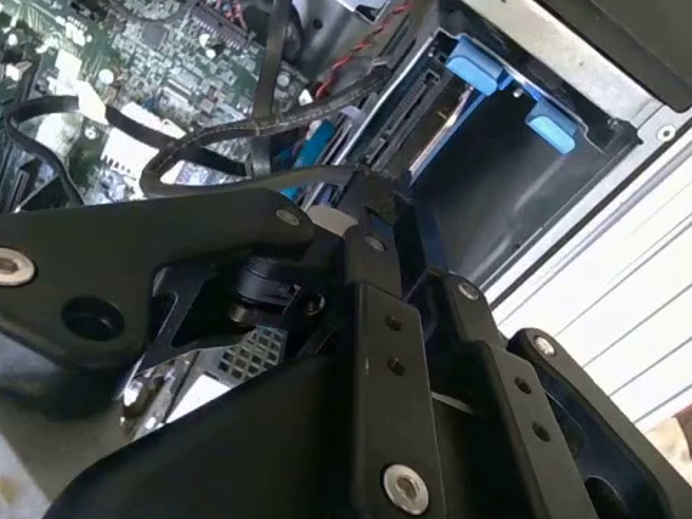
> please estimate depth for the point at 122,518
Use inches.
Somewhere near 2 inches.
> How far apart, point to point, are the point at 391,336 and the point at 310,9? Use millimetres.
They're about 261 millimetres apart.
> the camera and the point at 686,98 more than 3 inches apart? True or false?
True.
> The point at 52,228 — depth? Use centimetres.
Looks like 8 centimetres.
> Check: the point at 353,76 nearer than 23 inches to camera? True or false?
True.
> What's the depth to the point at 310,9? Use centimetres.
About 30 centimetres.
